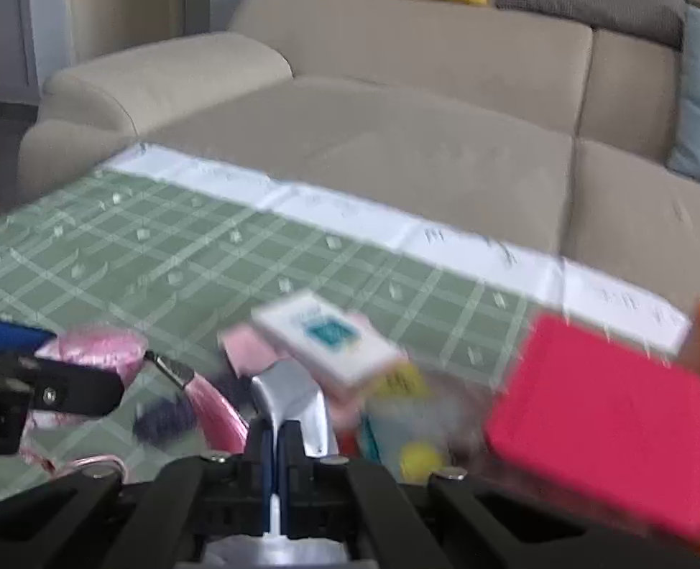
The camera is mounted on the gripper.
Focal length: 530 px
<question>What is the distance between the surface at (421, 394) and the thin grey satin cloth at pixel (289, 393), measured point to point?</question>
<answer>Around 0.228m</answer>
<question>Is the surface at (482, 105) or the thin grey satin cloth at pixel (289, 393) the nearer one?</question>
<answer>The thin grey satin cloth at pixel (289, 393)</answer>
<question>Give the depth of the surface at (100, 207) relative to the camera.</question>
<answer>Around 0.604m</answer>
